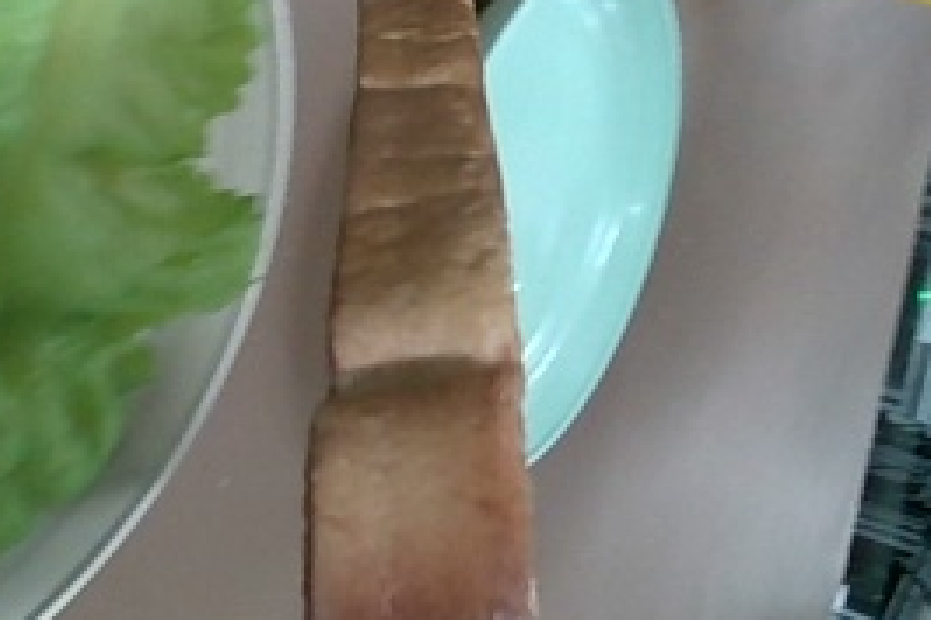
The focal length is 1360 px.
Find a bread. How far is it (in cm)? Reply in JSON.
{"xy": [418, 481], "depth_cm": 11.7}
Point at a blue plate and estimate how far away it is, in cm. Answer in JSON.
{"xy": [579, 43], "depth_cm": 51.8}
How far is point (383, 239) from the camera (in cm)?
14.1
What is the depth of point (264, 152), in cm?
33.8
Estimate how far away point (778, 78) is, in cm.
81.7
